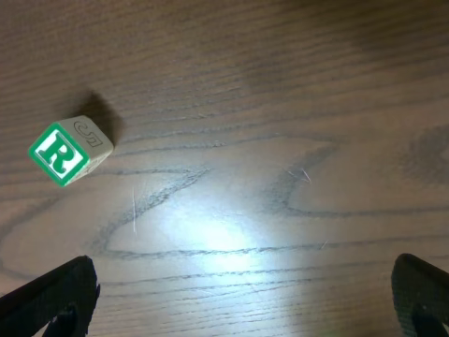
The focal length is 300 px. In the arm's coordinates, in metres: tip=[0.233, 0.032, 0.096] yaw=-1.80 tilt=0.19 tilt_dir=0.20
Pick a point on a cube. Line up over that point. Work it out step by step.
Cube: at (72, 146)
Where the gripper would land: (254, 178)
Offset right in the picture: about -0.103 m
Offset up in the picture: about 0.025 m
Picture right, in the arm's axes = (cos(yaw), sin(yaw)) = (cos(-1.80), sin(-1.80)) = (-0.227, -0.974)
Picture up, in the arm's axes = (-sin(yaw), cos(yaw)) = (0.974, -0.227)
Move = offset right * picture right + offset up * picture up = -0.103 * (-0.227, -0.974) + 0.025 * (0.974, -0.227) = (0.048, 0.095) m
New position = tip + move = (0.233, 0.032) + (0.048, 0.095) = (0.281, 0.127) m
Length of the move = sqrt(0.048^2 + 0.095^2) = 0.106 m
Lined up to begin with (within 0.02 m)? 0.106 >= 0.02, so no
